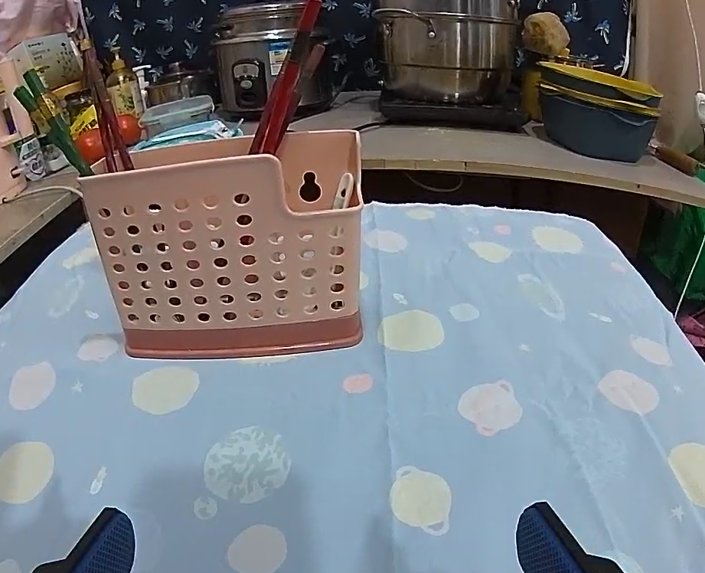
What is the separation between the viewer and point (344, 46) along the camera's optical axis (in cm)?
112.6

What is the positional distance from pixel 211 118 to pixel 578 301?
91.1 cm

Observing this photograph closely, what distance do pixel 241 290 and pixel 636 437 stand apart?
280 mm

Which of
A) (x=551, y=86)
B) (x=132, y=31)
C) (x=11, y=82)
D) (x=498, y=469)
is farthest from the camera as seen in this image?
(x=132, y=31)

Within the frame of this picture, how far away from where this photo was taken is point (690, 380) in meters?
0.30

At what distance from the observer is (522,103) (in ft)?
3.15

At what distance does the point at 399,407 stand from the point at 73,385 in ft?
0.79

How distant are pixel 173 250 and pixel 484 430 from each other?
22.6 cm

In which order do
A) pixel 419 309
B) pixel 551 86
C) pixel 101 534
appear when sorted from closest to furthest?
pixel 101 534 → pixel 419 309 → pixel 551 86

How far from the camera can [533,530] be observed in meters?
0.09

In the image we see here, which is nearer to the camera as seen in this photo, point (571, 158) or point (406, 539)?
point (406, 539)

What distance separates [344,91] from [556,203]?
68.3cm

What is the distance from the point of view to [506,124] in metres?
0.83

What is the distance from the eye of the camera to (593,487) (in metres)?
0.23

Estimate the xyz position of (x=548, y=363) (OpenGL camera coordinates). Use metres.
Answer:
(0.142, -0.051, -0.320)

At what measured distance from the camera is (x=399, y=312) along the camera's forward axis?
37.7 centimetres

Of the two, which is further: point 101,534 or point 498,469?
point 498,469

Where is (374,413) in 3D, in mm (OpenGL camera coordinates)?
(14, -77, -283)

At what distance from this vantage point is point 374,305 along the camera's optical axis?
385mm

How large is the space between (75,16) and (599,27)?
1366 millimetres

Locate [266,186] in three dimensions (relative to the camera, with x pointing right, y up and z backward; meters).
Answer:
(-0.051, 0.061, -0.278)

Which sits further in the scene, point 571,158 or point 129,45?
point 129,45

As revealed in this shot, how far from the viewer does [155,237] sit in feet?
0.95
